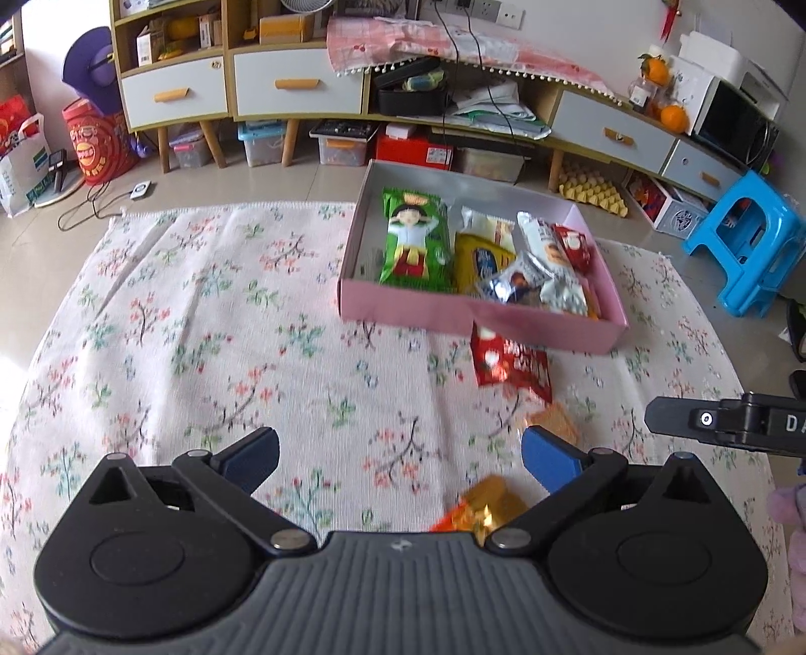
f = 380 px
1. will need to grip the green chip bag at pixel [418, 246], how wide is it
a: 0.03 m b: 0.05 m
b
